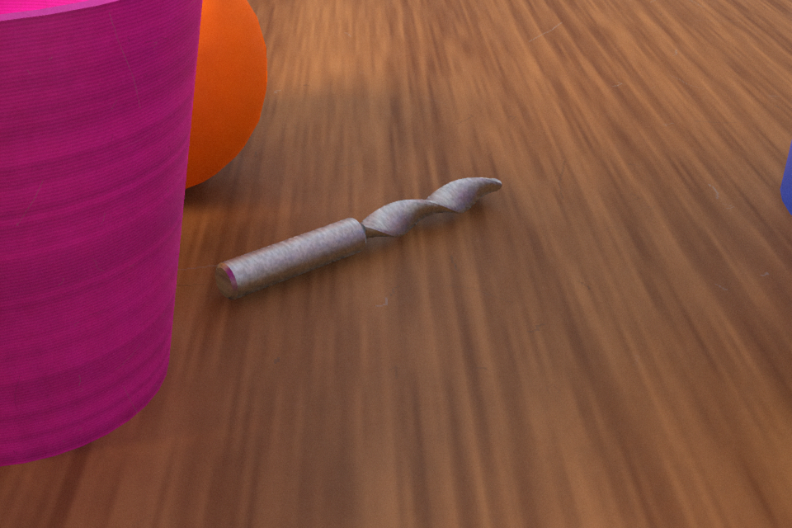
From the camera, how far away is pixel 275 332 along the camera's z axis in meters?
0.212

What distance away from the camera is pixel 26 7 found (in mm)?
197

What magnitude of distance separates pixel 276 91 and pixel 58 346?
0.626 ft

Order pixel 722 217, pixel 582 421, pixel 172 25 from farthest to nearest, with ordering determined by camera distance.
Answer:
pixel 722 217
pixel 582 421
pixel 172 25

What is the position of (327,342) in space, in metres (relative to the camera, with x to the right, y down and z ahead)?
(-0.014, 0.016, 0.209)

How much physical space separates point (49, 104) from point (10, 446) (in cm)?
6.4

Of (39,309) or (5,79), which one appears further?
(39,309)

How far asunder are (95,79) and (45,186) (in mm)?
17

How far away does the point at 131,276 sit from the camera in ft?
0.549

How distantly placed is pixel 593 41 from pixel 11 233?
0.976 ft

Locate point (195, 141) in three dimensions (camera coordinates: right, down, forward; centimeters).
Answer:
(-4.7, -2.9, 24.0)

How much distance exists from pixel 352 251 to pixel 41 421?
8.9 cm

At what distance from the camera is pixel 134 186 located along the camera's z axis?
15.8cm

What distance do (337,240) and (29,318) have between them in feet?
0.292

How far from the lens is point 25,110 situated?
13.7 cm

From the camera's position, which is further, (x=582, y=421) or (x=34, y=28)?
(x=582, y=421)

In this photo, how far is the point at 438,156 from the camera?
29.5cm

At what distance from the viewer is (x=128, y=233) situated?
16.2 centimetres

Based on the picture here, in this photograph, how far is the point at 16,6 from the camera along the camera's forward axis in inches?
7.76

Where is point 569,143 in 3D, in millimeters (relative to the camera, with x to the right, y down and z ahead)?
(52, -36, 307)

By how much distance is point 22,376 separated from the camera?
6.41 inches

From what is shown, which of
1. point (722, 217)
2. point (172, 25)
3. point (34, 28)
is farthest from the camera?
point (722, 217)

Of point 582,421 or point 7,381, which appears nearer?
point 7,381
